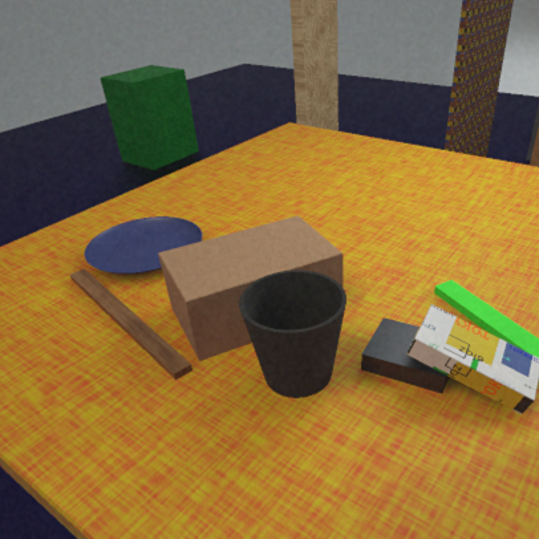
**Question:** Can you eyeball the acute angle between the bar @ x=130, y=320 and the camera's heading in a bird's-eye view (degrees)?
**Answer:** about 36 deg

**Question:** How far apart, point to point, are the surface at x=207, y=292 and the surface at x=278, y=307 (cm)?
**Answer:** about 5.7 centimeters

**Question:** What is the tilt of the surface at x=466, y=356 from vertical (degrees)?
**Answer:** about 73 deg

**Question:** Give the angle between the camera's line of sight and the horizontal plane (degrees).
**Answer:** about 32 deg

